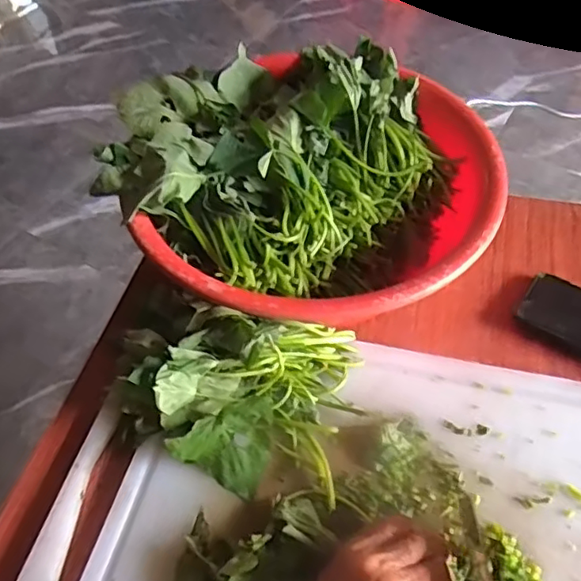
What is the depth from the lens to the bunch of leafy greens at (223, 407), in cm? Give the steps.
Edges: (122, 412), (359, 412)
True size across the line of sight ~ 19.6 cm
Apparent size = 359 - 122 = 237 px
Focal length ~ 590 px
Depth = focal length * true size / apparent size = 590 * 19.6 / 237 = 48.8 cm
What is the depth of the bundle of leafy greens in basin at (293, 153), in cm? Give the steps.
Edges: (100, 168), (454, 168)
True size across the line of sight ~ 35.3 cm
Apparent size = 454 - 100 = 354 px
Depth = focal length * true size / apparent size = 590 * 35.3 / 354 = 58.8 cm
